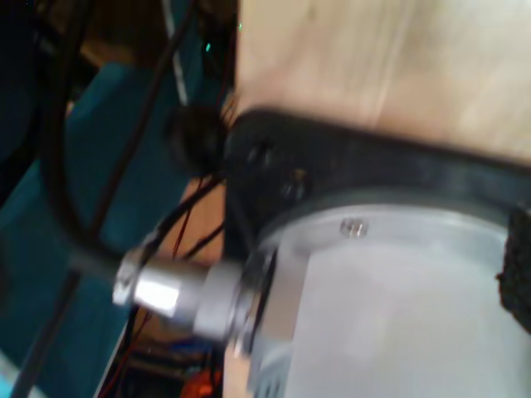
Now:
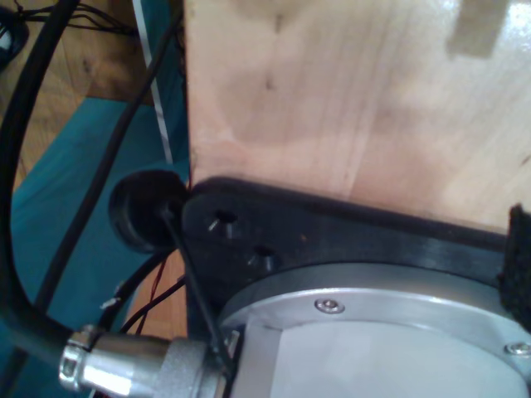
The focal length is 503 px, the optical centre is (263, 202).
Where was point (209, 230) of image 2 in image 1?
[248, 157]
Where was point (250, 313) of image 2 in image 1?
[283, 237]
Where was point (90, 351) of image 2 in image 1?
[141, 269]
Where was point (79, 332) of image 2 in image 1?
[132, 252]
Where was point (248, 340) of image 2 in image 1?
[280, 258]
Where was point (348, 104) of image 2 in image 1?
[379, 34]
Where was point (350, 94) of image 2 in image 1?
[382, 24]
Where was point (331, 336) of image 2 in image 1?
[355, 251]
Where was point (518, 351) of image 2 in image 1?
hidden
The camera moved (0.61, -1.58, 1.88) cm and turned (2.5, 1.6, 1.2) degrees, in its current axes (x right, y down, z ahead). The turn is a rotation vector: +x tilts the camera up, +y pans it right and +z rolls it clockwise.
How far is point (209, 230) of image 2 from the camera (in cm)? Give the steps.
Match in image 1: (248, 157)
Lens distortion: small
Without the rotation = (248, 157) rotated by (-2.5, -1.6, -1.2) degrees = (233, 179)
Disparity in y = 179 − 230 = -51 px
Pixels from centre = 179 − 202 = -23 px
Depth = (focal length × move down − pixels from centre × move ahead) ÷ disparity = (503 × (-1.58) − (-23) × 1.88) ÷ (-51) = (-794.74 − (-43.24)) ÷ (-51) = -751.5 ÷ (-51) = 14.7 cm
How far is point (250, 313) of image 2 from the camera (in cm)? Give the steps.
Match in image 1: (283, 237)
Lens distortion: small
Without the rotation = (283, 237) rotated by (-2.5, -1.6, -1.2) degrees = (270, 259)
Disparity in y = 259 − 313 = -54 px
Pixels from centre = 259 − 202 = 57 px
Depth = (focal length × move down − pixels from centre × move ahead) ÷ disparity = (503 × (-1.58) − 57 × 1.88) ÷ (-54) = (-794.74 − 107.16) ÷ (-54) = -901.9 ÷ (-54) = 16.7 cm
